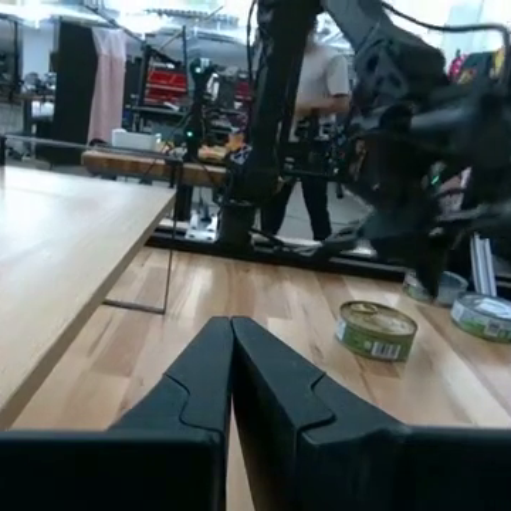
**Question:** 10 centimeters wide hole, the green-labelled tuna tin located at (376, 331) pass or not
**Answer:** Yes

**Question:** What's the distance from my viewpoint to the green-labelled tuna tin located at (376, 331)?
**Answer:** 49.4 centimeters

